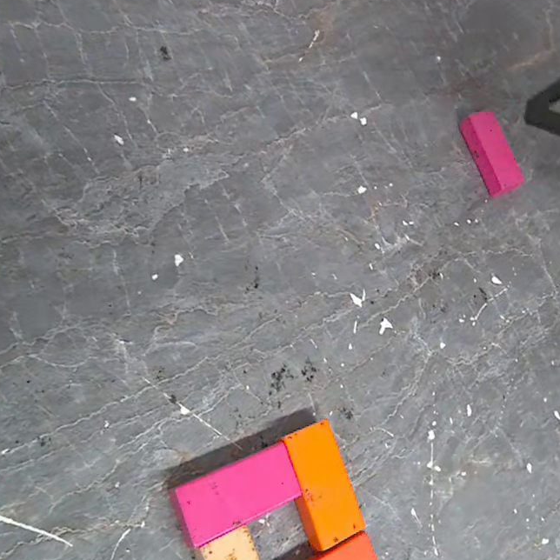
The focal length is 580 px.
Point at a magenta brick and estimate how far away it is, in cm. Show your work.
Location: (486, 142)
Opposite edges: (474, 114), (508, 190)
Size in pixels = sqrt((508 - 474)^2 + (190 - 114)^2) = 83 px
Actual size ≈ 6.1 cm
Depth = focal length * actual size / size in pixels = 580 * 6.1 / 83 = 42.6 cm
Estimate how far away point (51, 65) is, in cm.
30.8
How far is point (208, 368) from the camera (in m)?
0.313
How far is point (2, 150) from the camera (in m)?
0.286
